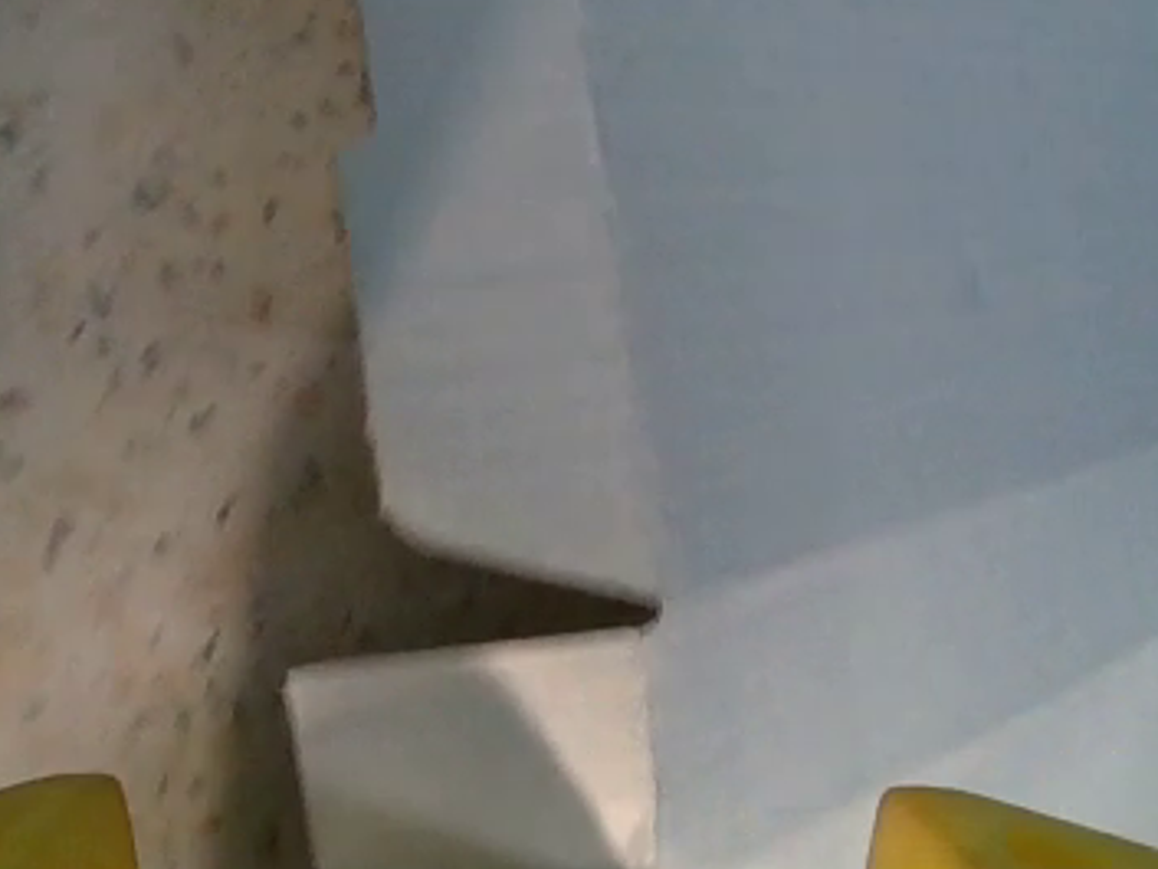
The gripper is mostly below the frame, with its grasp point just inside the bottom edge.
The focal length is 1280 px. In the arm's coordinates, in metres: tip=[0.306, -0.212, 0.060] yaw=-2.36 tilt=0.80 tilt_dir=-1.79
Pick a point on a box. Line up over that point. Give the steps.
Box: at (910, 191)
Where the gripper would land: (190, 696)
Error right in the picture ≈ 0.078 m
Error up in the picture ≈ 0.053 m
Picture right, in the arm's axes = (cos(yaw), sin(yaw)) = (cos(-2.36), sin(-2.36)) = (-0.710, -0.704)
Picture up, in the arm's axes = (-sin(yaw), cos(yaw)) = (0.704, -0.710)
Move = error right · picture right + error up · picture up = 0.078 · (-0.710, -0.704) + 0.053 · (0.704, -0.710) = (-0.018, -0.093) m
Target = tip + move = (0.306, -0.212) + (-0.018, -0.093) = (0.288, -0.305) m
Length of the move = √((-0.018)² + (-0.093)²) = 0.095 m
Lined up before moving (within 0.02 m)? 0.095 ≥ 0.02, so no
